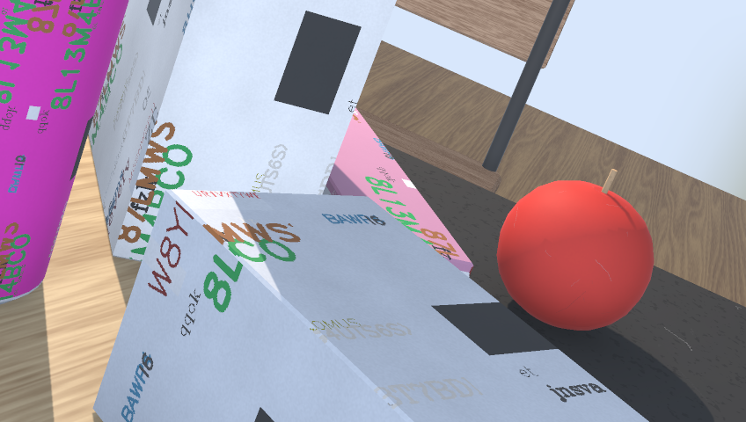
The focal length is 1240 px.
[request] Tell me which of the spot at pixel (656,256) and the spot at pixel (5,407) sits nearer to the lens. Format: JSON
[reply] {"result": "spot at pixel (5,407)"}
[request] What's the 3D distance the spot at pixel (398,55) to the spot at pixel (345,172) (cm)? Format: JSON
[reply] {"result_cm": 440.1}
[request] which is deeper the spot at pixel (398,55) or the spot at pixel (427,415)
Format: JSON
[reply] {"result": "spot at pixel (398,55)"}
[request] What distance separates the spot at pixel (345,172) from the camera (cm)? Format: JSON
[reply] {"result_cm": 48.8}
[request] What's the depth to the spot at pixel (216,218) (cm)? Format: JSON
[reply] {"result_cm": 30.9}
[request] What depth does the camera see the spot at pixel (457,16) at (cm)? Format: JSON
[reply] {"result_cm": 217.3}
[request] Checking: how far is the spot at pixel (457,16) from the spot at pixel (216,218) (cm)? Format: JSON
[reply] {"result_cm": 190.5}
